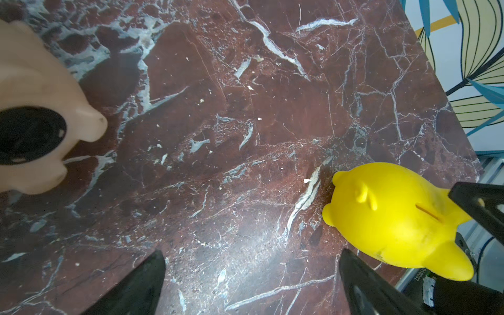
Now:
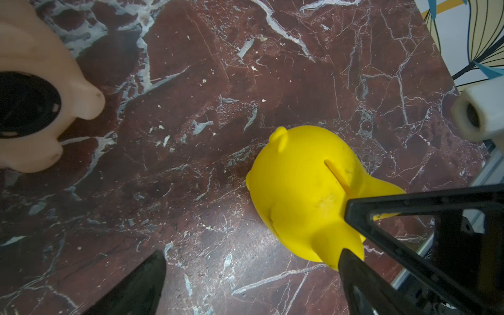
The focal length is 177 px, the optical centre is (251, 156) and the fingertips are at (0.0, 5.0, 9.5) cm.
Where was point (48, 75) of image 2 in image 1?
[56, 106]
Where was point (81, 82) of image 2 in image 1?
[86, 109]
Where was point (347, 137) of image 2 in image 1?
[341, 153]
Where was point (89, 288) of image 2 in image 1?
[86, 304]
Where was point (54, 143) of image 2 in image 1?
[59, 165]
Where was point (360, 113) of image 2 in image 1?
[354, 130]
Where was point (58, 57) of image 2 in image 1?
[66, 88]
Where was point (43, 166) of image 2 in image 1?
[48, 187]
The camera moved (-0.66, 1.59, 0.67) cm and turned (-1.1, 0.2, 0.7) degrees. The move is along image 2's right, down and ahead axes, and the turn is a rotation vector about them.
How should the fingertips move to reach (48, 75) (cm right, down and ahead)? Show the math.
Match in image 1: (56, 106)
Lens distortion: small, but non-square pixels can throw off triangulation
Depth by eye ≈ 11.5 cm
Right of the camera ≈ -13.2 cm
Down from the camera ≈ -5.0 cm
Offset = (right, down, depth) - fingertips = (-13.2, -5.0, 11.5) - (0.0, 5.0, 9.5) = (-13.2, -10.0, 2.0) cm
Would the fingertips close on that exact spot? no
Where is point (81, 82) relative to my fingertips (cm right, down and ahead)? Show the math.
Match in image 1: (86, 109)
Lens distortion: small
Without the rotation = (86, 109) rotated by (1.1, -0.2, -0.7) degrees = (83, 107)
Shift in y = 107 - 82 = 25 px
Pixels from centre = 107 - 156 = -49 px
Depth = (focal length * move down - pixels from centre * move ahead) / shift = (177 * 1.59 - (-49) * 0.67) / 25 = (281.43 - (-32.83)) / 25 = 314.26 / 25 = 12.6 cm
Right of the camera ≈ -12.1 cm
Down from the camera ≈ -5.0 cm
Offset = (right, down, depth) - fingertips = (-12.1, -5.0, 12.6) - (0.0, 5.0, 9.5) = (-12.1, -10.0, 3.1) cm
Would the fingertips close on that exact spot? no
